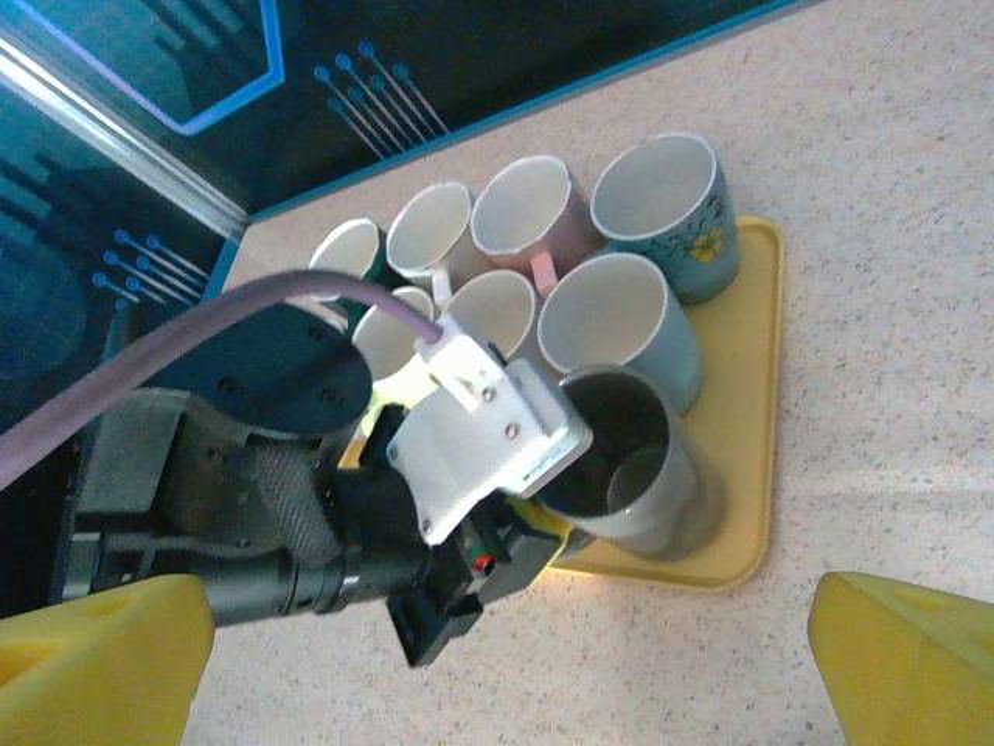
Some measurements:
<question>In the camera image, which way does the gripper travel when it goes straight from the flowered teal mug located at 660,202 over to the white mug located at 432,249: right or left?</question>
<answer>left</answer>
<question>If the arm must approach the white mug located at 432,249 from the side without crossing over the flowered teal mug located at 660,202 in the image, should it come from the right or left?</question>
<answer>left</answer>
<question>Would a gripper entering from the right border of the photo reach the yellow tray located at 733,415 sooner than one entering from the left border?</question>
<answer>yes</answer>
